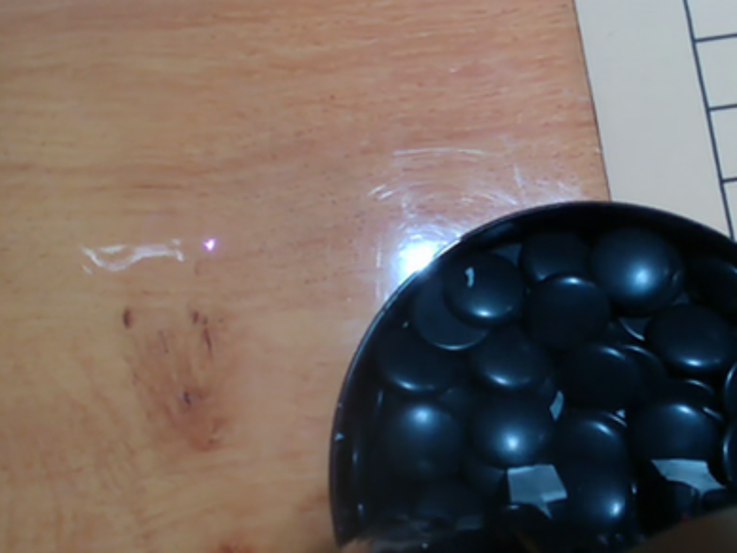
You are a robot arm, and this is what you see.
Quick one: depth of the wooden table at x=216, y=160 in m?
Answer: Approximately 0.265 m.
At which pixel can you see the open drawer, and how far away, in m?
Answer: Not in frame.
Where in the image do you see a round bowl, and how far from the camera (in m)?
Answer: x=377, y=358, 0.213 m
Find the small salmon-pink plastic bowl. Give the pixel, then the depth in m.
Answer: No small salmon-pink plastic bowl in this image.
